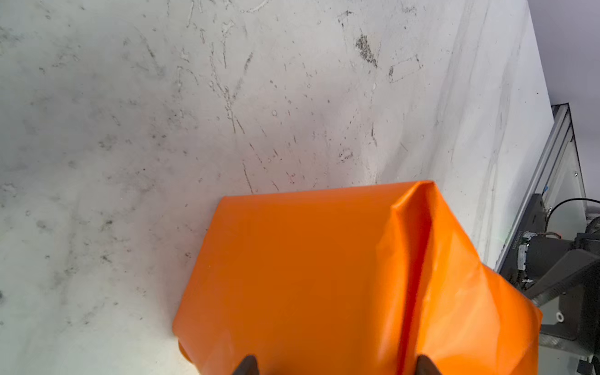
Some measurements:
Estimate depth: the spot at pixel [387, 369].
7.4 cm
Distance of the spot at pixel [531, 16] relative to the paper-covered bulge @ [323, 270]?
59.5 cm
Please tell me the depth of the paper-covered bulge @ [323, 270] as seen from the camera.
9.8 cm
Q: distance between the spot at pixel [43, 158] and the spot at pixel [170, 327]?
9.7 cm
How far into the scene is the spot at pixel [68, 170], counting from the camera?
15.5 cm
